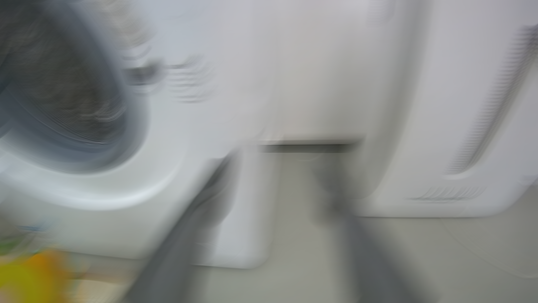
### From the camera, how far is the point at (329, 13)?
60.9 cm

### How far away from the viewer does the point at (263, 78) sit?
63.2 cm

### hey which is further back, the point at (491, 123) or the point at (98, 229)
the point at (98, 229)

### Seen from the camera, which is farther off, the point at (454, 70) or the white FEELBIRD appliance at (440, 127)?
the white FEELBIRD appliance at (440, 127)

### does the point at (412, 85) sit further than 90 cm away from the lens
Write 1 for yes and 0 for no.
0

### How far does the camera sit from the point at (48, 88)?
43.3 cm

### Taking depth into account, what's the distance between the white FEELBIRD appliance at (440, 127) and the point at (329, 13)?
44.6 cm

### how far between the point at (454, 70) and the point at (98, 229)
81.0 cm

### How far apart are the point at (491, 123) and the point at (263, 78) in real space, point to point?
55.1 cm

